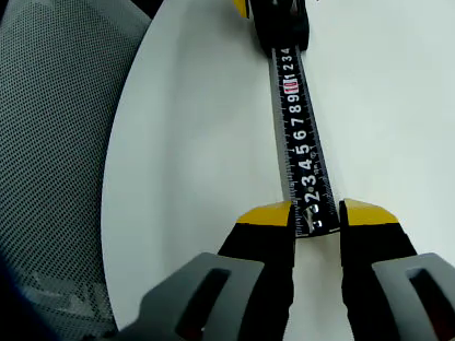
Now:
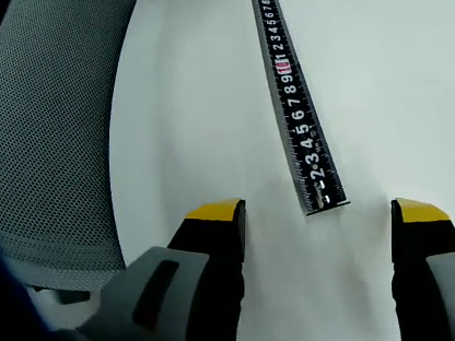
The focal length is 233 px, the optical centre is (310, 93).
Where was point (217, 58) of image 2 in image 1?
[225, 171]
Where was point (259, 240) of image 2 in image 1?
out of view
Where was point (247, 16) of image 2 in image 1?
[266, 115]
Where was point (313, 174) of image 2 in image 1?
moved
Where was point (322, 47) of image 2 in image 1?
[361, 179]
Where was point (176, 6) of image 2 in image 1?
[180, 72]
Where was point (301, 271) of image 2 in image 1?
out of view
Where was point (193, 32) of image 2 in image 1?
[196, 121]
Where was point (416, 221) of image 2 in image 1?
on the gripper
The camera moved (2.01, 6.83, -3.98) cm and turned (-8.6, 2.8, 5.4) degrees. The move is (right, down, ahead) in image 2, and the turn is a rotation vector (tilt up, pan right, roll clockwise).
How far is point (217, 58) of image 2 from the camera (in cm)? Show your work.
In image 1: (225, 171)
Lens distortion: too large to triangulate
Estimated depth ~ 19.0 cm
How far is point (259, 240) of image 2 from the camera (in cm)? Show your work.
In image 1: out of view, so can't triangulate
Estimated depth ~ 12.5 cm
